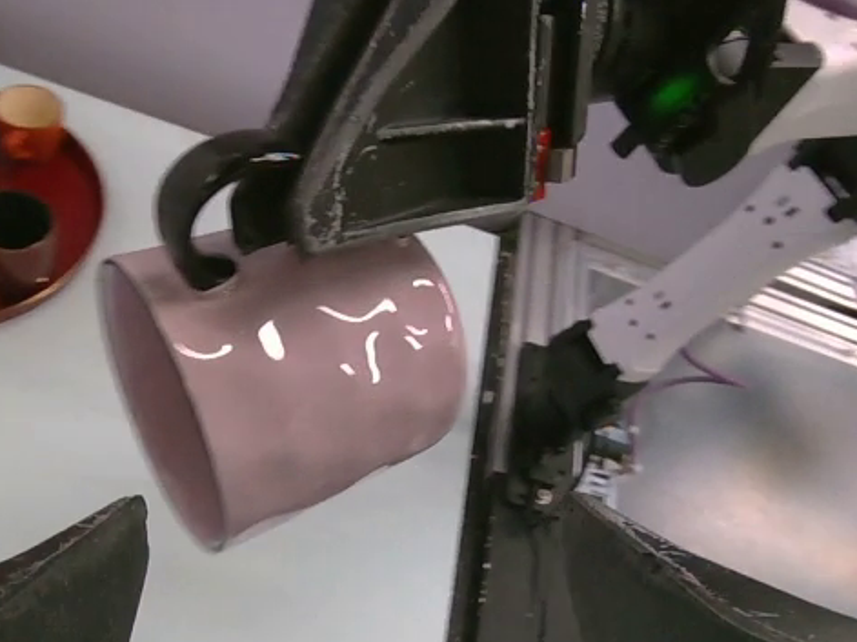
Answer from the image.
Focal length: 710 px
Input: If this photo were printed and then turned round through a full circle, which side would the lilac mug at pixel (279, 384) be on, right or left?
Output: left
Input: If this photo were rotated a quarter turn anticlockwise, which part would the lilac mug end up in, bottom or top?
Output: bottom
